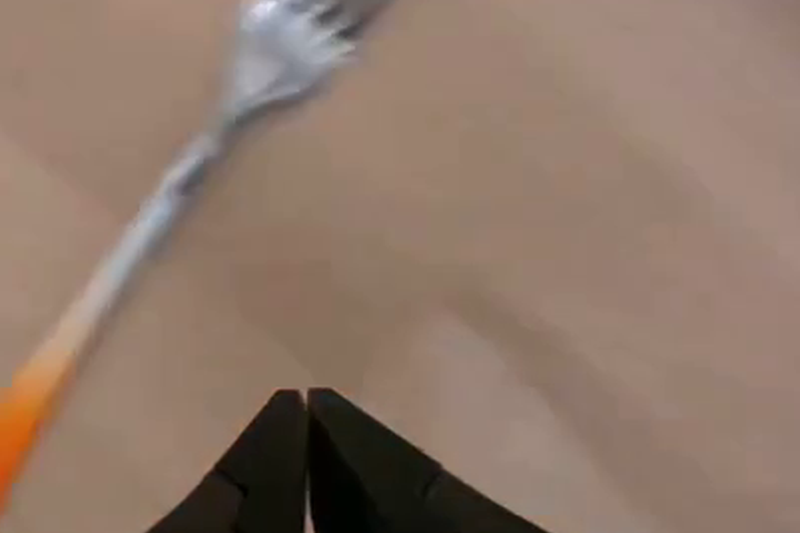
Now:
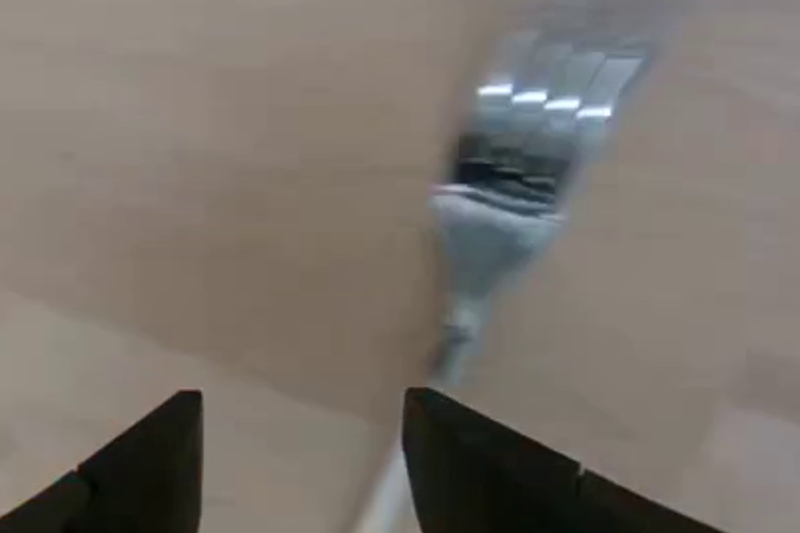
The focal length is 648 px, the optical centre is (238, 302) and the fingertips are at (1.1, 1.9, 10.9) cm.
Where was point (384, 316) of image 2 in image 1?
[161, 109]
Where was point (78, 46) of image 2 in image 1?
out of view
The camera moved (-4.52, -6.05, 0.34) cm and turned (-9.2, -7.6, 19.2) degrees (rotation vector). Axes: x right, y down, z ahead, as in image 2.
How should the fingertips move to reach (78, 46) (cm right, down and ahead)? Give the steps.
Match in image 1: out of view, so can't triangulate
Depth: about 13.4 cm
Right of the camera = (x - centre x) * depth / focal length = (78 - 238) * 13.4 / 648 = -3.3 cm
Down from the camera = (y - centre y) * depth / focal length = (46 - 302) * 13.4 / 648 = -5.3 cm
From the fingertips = (right, down, depth) - fingertips = (-3.3, -5.3, 13.4) - (1.1, 1.9, 10.9) = (-4.4, -7.2, 2.5) cm
Between the fingers? no
